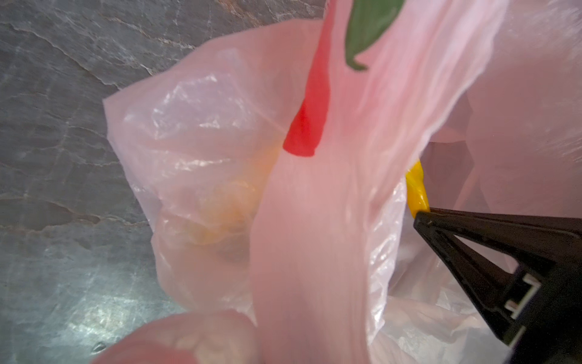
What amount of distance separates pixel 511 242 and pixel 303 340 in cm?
12.5

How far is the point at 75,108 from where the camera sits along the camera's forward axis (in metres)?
0.130

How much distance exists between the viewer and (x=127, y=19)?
145 millimetres

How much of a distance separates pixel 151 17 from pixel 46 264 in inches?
6.53

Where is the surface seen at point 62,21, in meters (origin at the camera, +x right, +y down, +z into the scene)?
(-0.145, -0.096, 0.132)

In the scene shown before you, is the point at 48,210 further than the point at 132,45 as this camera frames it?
No

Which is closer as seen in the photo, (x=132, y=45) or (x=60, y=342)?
(x=60, y=342)

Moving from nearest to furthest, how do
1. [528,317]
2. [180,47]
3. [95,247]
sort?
[528,317] < [95,247] < [180,47]

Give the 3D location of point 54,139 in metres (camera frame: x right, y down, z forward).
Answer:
(-0.143, -0.023, 0.125)

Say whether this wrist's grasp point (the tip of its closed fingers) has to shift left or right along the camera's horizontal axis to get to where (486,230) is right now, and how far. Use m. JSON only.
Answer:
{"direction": "right", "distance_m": 0.119}

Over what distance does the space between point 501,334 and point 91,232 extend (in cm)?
24.9

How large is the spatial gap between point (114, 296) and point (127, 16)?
178 millimetres

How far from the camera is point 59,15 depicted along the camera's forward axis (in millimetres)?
131

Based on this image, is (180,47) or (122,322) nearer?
(122,322)

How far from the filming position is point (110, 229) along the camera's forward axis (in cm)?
13.1

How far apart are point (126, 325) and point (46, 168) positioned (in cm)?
10.3

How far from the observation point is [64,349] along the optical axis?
0.388 ft

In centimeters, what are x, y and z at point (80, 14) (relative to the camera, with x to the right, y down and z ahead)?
(-13.8, -10.3, 13.5)

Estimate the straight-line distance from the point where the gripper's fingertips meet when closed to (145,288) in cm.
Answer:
10.3

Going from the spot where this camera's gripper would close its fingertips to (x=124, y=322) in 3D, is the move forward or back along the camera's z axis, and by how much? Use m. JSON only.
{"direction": "forward", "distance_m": 0.035}

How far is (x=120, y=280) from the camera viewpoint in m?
0.130

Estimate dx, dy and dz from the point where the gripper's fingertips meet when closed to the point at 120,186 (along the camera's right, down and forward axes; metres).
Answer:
(-0.110, -0.047, 0.041)

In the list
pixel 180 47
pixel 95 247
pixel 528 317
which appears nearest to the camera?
pixel 528 317

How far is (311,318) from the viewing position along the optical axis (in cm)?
8.6

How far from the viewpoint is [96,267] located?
127 millimetres

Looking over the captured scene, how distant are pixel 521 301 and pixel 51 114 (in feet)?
0.951

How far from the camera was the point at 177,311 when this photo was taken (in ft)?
0.456
